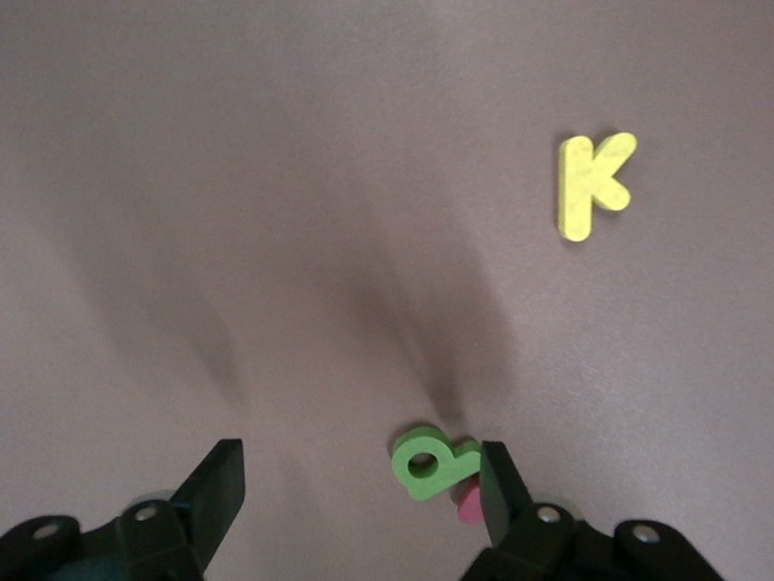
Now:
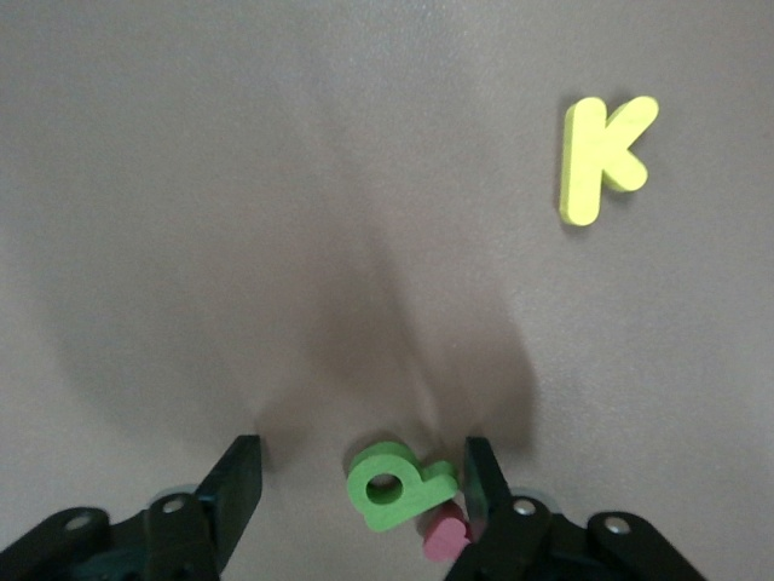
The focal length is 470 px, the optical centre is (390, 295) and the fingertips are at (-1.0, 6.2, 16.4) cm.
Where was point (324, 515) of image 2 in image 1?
[372, 487]
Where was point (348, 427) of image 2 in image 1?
[390, 414]
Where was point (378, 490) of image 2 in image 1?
[418, 467]
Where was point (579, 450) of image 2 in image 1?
[586, 427]
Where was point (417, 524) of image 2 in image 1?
[451, 494]
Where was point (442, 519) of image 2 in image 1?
[472, 489]
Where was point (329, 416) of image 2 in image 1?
[369, 404]
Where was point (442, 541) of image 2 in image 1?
[472, 507]
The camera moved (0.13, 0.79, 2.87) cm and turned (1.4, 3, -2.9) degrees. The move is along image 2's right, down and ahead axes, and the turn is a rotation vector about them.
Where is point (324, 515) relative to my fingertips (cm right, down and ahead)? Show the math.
In image 1: (372, 487)
Lens distortion: small
With the camera's turn undone = (372, 487) rotated by (-1.4, -3, 2.9) degrees = (337, 500)
Parallax in y = 500 - 515 = -15 px
Pixels from centre = 500 - 295 = 205 px
Depth = (focal length × move down - pixels from centre × move ahead) / parallax = (470 × 0.79 - 205 × 2.87) / (-15) = (371.3 - 588.35) / (-15) = -217.05 / (-15) = 14.5 cm
Right of the camera = (x - centre x) × depth / focal length = (324 - 390) × 14.5 / 470 = -2.0 cm
Down from the camera = (y - centre y) × depth / focal length = (515 - 295) × 14.5 / 470 = 6.8 cm
From the fingertips = (right, down, depth) - fingertips = (-2.0, 6.8, 14.5) - (-1.0, 6.2, 16.4) = (-1.0, 0.6, -1.9) cm
Between the fingers? yes
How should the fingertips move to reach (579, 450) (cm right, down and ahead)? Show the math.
In image 1: (586, 427)
Lens distortion: small
With the camera's turn undone = (586, 427) rotated by (-1.4, -3, 2.9) degrees = (552, 446)
Parallax in x = 552 - 579 = -27 px
Pixels from centre = 552 - 390 = 162 px
Depth = (focal length × move right - pixels from centre × move ahead) / parallax = (470 × 0.13 - 162 × 2.87) / (-27) = (61.1 - 464.94) / (-27) = -403.84 / (-27) = 15.0 cm
Right of the camera = (x - centre x) × depth / focal length = (579 - 390) × 15.0 / 470 = 6.0 cm
Down from the camera = (y - centre y) × depth / focal length = (450 - 295) × 15.0 / 470 = 4.9 cm
From the fingertips = (right, down, depth) - fingertips = (6.0, 4.9, 15.0) - (-1.0, 6.2, 16.4) = (7.0, -1.3, -1.4) cm
Between the fingers? no
